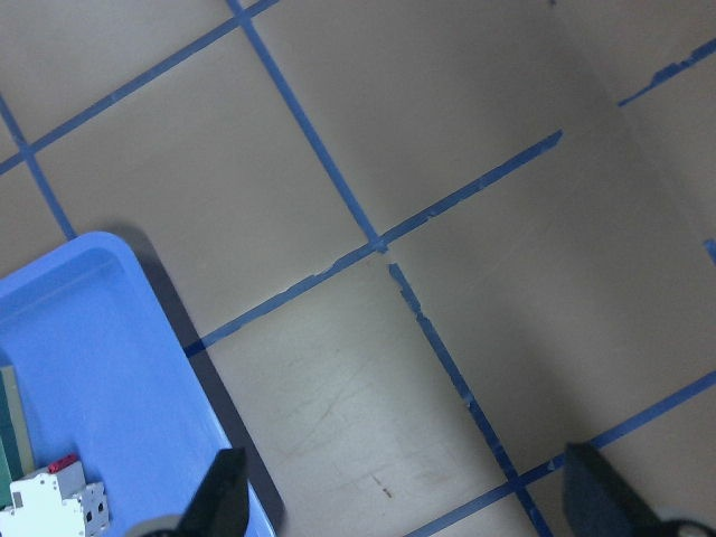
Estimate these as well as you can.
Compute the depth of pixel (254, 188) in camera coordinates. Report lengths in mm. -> From the lens, pixel (254, 188) is about 465 millimetres away.
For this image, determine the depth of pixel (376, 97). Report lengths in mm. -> The distance between the lens and pixel (376, 97) is 455 millimetres.
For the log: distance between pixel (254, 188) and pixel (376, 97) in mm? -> A string stretched from pixel (254, 188) to pixel (376, 97) would measure 135 millimetres.
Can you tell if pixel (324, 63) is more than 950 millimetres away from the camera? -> no
